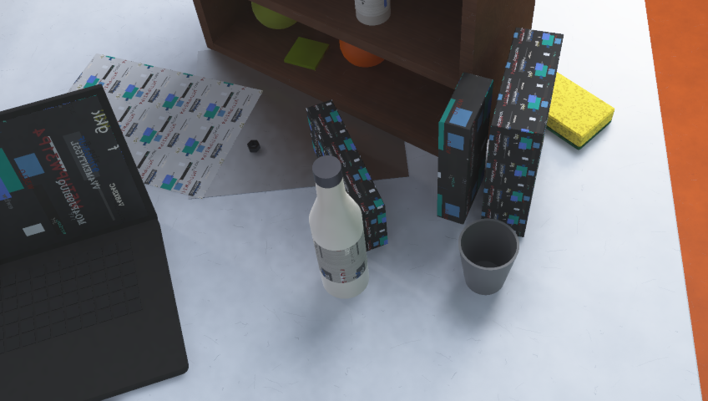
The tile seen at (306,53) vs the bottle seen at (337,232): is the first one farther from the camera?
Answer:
Yes.
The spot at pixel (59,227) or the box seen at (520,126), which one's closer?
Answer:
The box seen at (520,126).
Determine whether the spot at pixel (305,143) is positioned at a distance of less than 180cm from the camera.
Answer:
Yes.
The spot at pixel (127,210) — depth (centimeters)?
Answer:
103.1cm.
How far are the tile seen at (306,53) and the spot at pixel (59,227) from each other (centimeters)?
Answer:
44.2cm.
